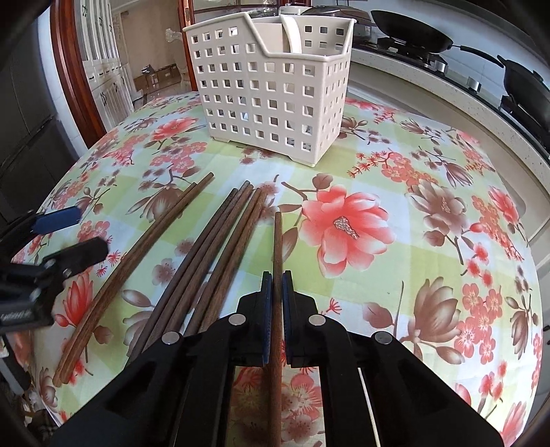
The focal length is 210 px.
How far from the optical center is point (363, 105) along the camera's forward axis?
0.311 metres

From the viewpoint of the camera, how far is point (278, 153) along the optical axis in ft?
0.707

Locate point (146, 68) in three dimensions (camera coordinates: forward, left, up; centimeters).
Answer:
(340.6, 324.1, 397.2)

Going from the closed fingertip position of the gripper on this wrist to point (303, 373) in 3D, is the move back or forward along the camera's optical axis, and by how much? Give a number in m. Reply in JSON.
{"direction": "back", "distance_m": 0.031}

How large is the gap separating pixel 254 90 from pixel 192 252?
0.147m

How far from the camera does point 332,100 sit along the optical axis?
16.0cm

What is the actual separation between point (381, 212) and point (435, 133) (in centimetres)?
26.2

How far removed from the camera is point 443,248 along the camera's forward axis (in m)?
0.140

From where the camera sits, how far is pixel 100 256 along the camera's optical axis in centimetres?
10.9

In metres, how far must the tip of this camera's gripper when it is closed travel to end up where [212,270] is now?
0.046

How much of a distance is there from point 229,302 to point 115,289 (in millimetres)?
99

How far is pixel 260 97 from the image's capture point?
0.163 metres

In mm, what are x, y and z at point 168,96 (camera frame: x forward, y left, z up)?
(420, 279, 340)

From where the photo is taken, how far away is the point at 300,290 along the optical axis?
129mm

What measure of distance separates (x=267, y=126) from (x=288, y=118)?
2.6cm

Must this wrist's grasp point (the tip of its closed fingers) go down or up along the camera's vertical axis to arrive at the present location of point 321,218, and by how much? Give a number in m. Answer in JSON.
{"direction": "up", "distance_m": 0.043}

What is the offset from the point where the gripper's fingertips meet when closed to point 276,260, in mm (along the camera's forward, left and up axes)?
(11, 1, 15)

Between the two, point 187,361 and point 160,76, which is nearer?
point 187,361

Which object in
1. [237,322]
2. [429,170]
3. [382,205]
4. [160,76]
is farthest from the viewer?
[160,76]

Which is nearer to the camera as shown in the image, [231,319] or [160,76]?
[231,319]

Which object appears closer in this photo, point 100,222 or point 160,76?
point 100,222

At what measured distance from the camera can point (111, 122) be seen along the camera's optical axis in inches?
49.71

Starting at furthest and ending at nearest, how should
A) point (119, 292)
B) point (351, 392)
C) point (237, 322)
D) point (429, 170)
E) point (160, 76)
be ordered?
point (160, 76)
point (429, 170)
point (119, 292)
point (237, 322)
point (351, 392)

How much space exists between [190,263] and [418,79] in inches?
20.67

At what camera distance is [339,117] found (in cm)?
19.9

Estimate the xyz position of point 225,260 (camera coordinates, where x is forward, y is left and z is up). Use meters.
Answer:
(0.139, 0.034, -0.022)

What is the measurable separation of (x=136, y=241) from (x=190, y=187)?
7.2 centimetres
